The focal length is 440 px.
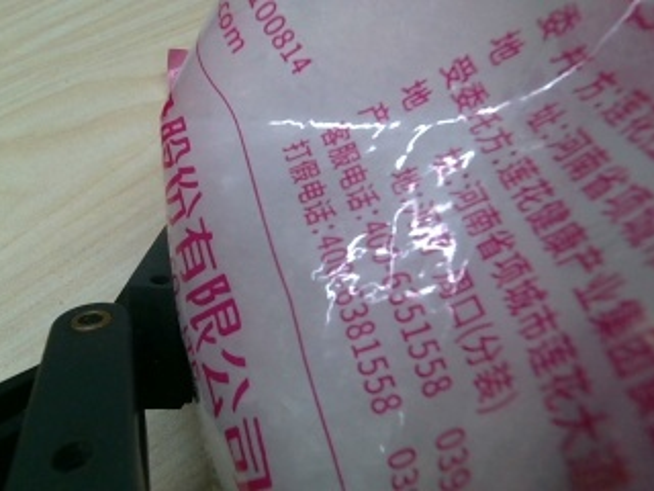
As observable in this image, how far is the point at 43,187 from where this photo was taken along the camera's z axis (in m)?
0.116

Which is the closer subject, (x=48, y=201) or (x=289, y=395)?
(x=289, y=395)

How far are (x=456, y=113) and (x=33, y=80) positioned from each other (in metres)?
0.135

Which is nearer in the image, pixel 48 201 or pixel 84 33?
pixel 48 201

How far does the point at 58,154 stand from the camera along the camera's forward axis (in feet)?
0.399

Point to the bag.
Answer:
(466, 254)

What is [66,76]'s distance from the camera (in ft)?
0.447

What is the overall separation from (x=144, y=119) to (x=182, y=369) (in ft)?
0.300

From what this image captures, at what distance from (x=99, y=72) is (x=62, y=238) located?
2.46 inches

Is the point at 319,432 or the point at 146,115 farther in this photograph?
the point at 146,115

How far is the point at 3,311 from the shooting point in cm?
9.8

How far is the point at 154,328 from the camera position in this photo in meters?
0.068

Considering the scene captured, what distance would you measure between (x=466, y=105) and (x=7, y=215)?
0.115m

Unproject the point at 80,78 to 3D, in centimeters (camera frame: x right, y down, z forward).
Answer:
(-8.0, -5.4, 13.6)

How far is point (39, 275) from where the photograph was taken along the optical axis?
0.104 meters

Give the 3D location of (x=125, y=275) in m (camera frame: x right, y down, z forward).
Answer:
(-0.050, 0.007, 0.106)

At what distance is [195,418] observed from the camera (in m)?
0.088

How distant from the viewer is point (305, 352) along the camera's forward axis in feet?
0.198
